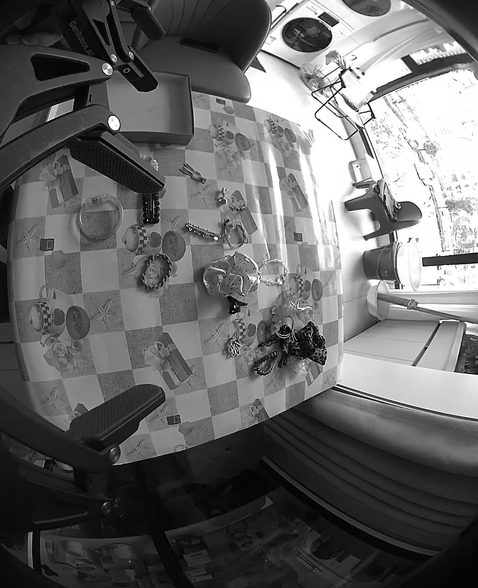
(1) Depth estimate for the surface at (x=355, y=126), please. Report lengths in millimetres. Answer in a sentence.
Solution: It's 1451 mm away.
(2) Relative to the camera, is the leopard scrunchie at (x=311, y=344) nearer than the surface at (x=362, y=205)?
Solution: Yep.
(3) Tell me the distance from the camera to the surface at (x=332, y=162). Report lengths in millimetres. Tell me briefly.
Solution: 1503 mm from the camera.
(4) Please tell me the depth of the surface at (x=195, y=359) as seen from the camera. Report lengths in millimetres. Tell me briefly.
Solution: Estimated at 389 mm.
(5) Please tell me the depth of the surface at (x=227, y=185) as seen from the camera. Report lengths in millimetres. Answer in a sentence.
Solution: The depth is 425 mm.
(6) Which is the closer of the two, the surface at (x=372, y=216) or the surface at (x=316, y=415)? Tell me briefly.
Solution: Closer: the surface at (x=316, y=415)
